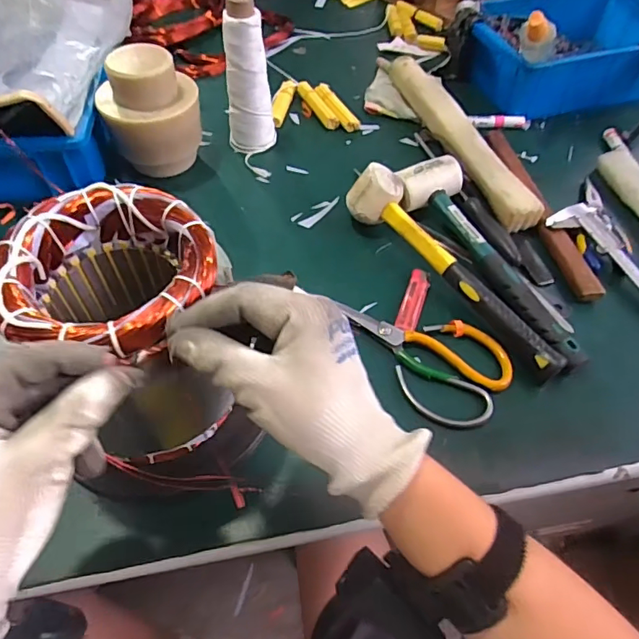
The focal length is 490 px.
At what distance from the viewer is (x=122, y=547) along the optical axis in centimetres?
36.3

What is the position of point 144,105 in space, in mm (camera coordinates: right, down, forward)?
(-194, -237, 548)

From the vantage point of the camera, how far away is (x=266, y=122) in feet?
2.08

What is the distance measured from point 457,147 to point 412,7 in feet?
1.46

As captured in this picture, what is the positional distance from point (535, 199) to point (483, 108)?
0.888ft

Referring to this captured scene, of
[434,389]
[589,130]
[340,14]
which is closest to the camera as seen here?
[434,389]

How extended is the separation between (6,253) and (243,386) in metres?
0.17

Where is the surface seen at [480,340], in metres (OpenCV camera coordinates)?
(0.150, 0.020, 0.459)

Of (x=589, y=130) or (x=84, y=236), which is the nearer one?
(x=84, y=236)

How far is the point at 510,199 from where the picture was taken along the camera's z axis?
54.2cm

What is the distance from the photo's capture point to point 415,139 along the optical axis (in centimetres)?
66.4

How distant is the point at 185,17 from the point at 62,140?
490mm

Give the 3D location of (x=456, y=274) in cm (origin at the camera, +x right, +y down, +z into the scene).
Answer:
(13.4, -4.4, 48.4)

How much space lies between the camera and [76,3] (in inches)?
22.17

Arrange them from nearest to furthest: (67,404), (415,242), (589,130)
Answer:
1. (67,404)
2. (415,242)
3. (589,130)

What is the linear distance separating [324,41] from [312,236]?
0.46 metres

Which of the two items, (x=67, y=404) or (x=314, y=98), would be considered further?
(x=314, y=98)

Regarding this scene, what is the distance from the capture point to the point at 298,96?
70.9 cm

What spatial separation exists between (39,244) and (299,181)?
1.166ft

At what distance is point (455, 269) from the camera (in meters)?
0.49

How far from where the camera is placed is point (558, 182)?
61.2cm

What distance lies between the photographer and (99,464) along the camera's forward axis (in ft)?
0.84

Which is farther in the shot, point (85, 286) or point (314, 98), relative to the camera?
point (314, 98)
